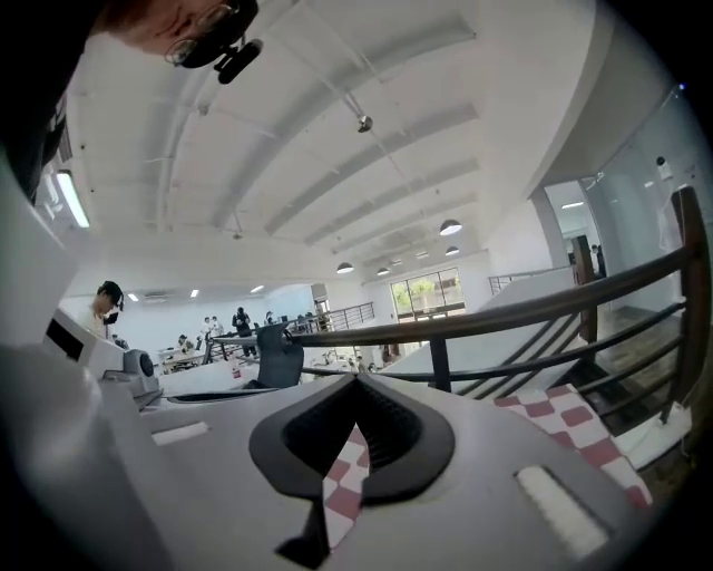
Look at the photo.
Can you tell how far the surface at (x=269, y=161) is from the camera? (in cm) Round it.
212
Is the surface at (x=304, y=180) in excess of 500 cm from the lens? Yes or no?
no
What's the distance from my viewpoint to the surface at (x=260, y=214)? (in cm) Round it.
335
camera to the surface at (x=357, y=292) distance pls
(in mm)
5714
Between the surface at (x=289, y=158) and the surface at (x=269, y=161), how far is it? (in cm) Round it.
32
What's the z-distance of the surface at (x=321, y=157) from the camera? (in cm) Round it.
240
